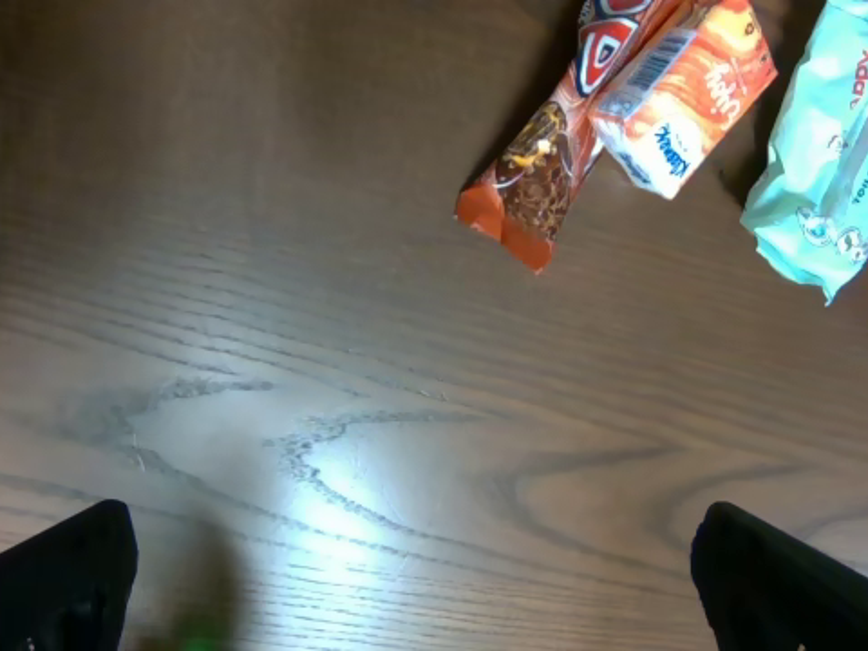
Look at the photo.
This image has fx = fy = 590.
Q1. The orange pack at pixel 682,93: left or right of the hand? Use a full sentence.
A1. For alignment with the orange pack at pixel 682,93, the direction of travel is right.

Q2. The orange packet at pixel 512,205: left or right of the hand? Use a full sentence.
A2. For alignment with the orange packet at pixel 512,205, the direction of travel is right.

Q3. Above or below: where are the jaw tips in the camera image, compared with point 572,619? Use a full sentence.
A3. In the camera image, the jaw tips are above point 572,619.

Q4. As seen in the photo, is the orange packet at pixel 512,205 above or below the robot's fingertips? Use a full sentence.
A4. In the photo, the orange packet at pixel 512,205 is above the robot's fingertips.

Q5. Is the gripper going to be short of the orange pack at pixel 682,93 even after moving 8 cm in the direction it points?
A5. Yes

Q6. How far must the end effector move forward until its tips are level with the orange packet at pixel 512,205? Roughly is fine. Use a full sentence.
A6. The along-axis distance from the fingertips to the orange packet at pixel 512,205 works out to 0.18 m.

